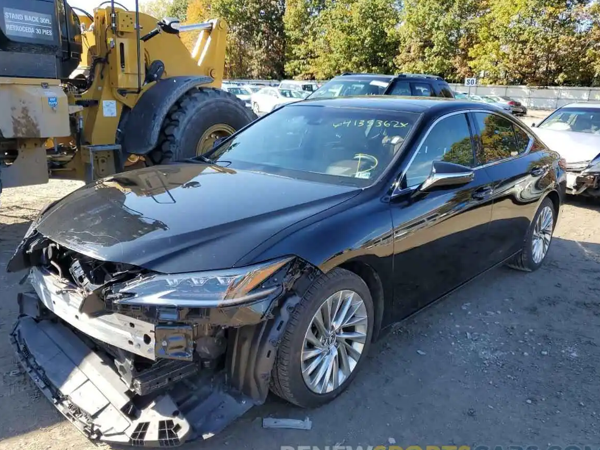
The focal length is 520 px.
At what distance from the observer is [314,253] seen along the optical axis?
2.70 metres

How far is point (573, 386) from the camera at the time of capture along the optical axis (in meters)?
3.46

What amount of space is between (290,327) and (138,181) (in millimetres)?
1601

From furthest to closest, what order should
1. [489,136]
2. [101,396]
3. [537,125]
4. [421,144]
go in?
[537,125], [489,136], [421,144], [101,396]

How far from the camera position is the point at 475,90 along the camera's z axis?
38751mm

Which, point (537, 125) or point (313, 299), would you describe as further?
point (537, 125)

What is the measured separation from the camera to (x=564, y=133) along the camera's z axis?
351 inches

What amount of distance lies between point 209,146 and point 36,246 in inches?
147

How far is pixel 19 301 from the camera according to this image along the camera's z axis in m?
3.32

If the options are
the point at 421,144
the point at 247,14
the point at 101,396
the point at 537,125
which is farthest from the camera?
the point at 247,14

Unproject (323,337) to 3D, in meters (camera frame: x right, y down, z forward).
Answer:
(0.13, 0.63, 2.89)

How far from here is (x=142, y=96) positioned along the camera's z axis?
6.31 m

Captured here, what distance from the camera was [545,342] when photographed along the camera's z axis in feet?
13.2

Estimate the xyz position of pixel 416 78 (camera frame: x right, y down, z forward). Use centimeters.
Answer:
(260, -326, 1175)

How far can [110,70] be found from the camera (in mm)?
6108

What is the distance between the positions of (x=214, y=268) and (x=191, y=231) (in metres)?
0.31

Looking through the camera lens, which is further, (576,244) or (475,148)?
(576,244)

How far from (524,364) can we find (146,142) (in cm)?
449

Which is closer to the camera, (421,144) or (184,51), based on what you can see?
(421,144)

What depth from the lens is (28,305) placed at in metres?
3.25

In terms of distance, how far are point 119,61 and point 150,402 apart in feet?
15.2

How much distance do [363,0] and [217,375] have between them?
43937 mm

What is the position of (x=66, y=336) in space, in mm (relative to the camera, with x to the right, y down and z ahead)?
(-1376, 654, 3041)
